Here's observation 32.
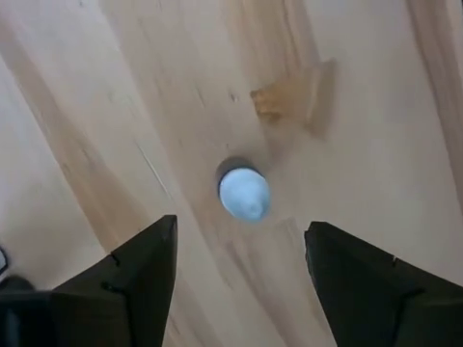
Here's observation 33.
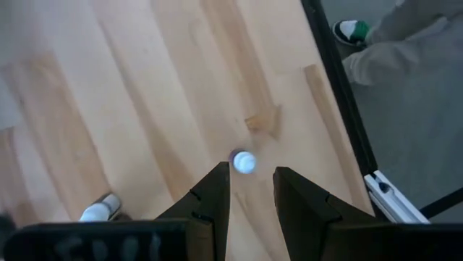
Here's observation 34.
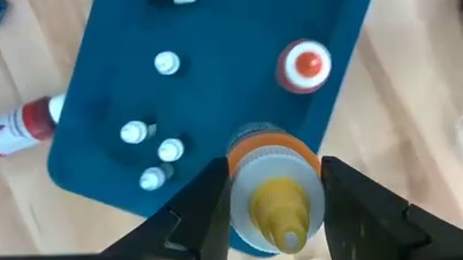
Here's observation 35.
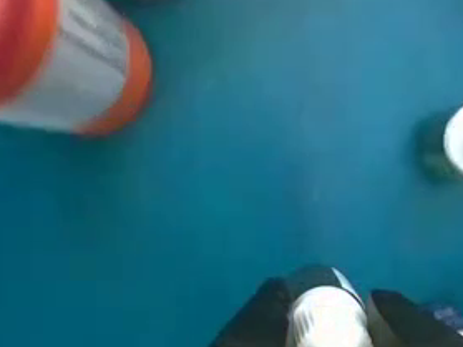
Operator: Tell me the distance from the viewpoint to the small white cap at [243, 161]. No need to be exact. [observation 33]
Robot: 19 cm.
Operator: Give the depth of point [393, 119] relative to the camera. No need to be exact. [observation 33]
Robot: That's 111 cm.
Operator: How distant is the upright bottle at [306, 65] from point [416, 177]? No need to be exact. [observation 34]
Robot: Looks like 17 cm.
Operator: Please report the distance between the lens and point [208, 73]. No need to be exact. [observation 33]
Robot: 22 cm or so.
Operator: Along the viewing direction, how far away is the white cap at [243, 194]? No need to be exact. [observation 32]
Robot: The depth is 11 cm.
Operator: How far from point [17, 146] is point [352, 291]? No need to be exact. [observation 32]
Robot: Looks like 14 cm.
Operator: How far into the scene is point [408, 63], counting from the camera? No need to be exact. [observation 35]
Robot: 15 cm or so.
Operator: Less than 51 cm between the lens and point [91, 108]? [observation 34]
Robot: yes
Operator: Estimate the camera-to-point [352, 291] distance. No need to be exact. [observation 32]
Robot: It's roughly 8 cm from the lens.
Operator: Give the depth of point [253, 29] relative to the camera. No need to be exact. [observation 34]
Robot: Roughly 32 cm from the viewpoint.
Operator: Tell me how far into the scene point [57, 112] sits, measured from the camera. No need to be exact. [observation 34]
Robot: 31 cm.
